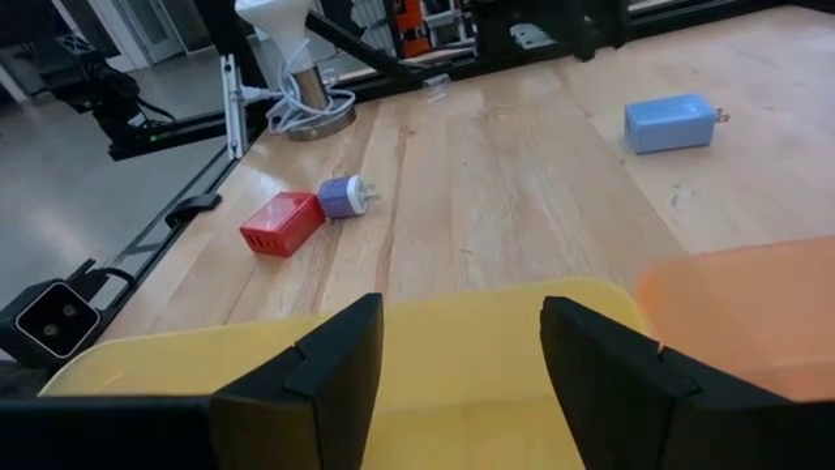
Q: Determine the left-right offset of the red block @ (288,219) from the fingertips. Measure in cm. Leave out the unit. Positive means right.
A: -11.7
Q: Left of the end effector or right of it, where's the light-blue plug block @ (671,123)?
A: right
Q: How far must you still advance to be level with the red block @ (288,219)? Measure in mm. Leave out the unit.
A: 228
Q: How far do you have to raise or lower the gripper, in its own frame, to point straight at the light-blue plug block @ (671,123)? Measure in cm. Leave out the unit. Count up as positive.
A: 2.5
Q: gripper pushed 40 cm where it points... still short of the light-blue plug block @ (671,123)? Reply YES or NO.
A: NO
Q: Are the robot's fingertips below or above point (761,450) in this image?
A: above
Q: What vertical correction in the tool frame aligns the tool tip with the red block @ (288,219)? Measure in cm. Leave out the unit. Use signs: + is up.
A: -5.0
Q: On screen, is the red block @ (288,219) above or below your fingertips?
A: above
